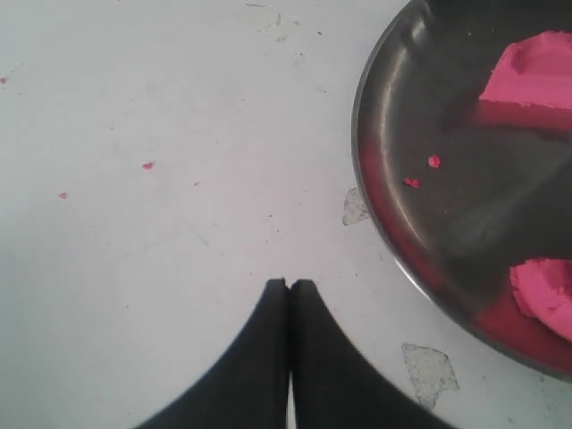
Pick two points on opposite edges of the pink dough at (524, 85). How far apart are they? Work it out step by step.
Actual span ≈ 4.8 cm
Endpoints: (524, 40), (524, 126)
Span in pixels = 126 − 40 = 86 px
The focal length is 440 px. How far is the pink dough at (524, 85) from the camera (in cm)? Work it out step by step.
Distance from the camera = focal length × actual span ÷ span in pixels = 440 × 4.8 ÷ 86 = 24.6 cm
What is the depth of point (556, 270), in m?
0.211
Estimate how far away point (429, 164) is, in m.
0.251
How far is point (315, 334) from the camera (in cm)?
8.7
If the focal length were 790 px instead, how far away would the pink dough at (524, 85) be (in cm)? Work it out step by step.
Distance from the camera = focal length × actual span ÷ span in pixels = 790 × 4.8 ÷ 86 = 44.1 cm
